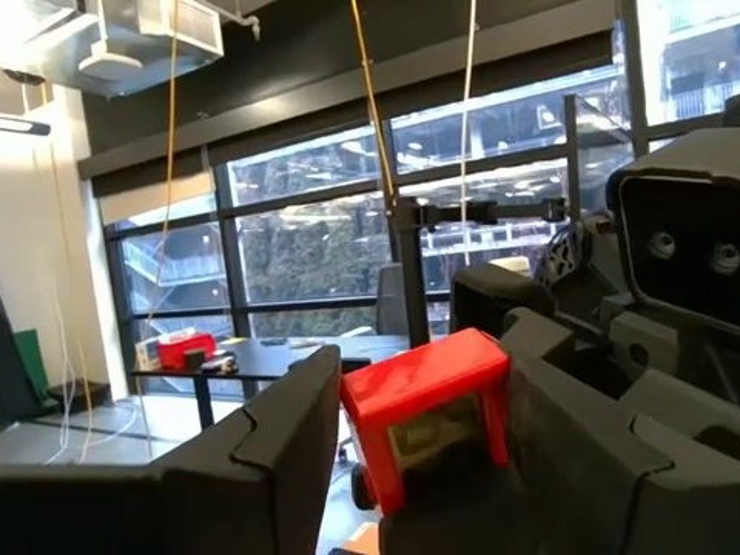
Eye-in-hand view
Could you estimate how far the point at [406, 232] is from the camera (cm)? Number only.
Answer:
108.3
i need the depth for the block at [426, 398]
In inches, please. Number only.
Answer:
3.9
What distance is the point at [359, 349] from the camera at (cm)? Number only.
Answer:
219.9
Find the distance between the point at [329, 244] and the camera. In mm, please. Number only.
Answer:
3775
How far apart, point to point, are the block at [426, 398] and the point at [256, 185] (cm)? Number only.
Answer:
404.2
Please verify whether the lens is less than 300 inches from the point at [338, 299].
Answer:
yes
